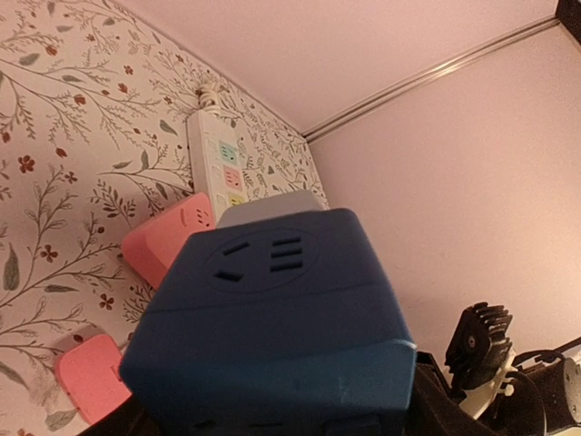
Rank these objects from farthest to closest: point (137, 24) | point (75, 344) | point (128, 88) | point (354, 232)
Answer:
1. point (137, 24)
2. point (128, 88)
3. point (75, 344)
4. point (354, 232)

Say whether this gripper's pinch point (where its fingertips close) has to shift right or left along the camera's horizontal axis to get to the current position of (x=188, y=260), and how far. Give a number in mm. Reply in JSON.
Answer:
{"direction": "left", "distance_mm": 27}

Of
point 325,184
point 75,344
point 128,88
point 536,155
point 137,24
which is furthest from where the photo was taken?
point 325,184

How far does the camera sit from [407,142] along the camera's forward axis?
0.810m

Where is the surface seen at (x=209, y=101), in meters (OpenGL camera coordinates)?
(-0.123, 0.177, -0.455)

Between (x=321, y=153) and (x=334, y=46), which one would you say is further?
(x=321, y=153)

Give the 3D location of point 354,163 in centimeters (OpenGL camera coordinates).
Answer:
(19.5, 14.5, -88.2)

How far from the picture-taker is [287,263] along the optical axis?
0.238ft

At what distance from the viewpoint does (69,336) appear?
0.179 m

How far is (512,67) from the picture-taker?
0.668 metres

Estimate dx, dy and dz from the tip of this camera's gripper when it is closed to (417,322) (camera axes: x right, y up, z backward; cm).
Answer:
(33.4, -22.7, -62.6)

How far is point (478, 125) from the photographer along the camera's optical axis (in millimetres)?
710

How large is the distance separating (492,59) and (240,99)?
74.6cm

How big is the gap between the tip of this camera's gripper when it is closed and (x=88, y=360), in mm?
171

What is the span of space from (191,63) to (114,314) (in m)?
0.448

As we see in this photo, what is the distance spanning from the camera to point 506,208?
25.63 inches

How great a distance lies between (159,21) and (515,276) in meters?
0.950

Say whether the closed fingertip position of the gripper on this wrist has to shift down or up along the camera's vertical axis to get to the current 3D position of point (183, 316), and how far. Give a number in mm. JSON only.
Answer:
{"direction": "up", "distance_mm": 30}

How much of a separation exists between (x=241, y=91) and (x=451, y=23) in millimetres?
560

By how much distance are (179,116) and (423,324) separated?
724 millimetres

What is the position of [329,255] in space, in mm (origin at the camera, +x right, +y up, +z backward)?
(10, -10, -73)

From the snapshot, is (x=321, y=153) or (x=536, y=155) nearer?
(x=536, y=155)

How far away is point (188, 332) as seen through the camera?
5.6 cm

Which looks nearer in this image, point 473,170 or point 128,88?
point 128,88

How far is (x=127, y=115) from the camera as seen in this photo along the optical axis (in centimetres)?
32.0

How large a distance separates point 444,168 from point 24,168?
84.9 centimetres

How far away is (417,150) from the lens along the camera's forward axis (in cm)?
79.3
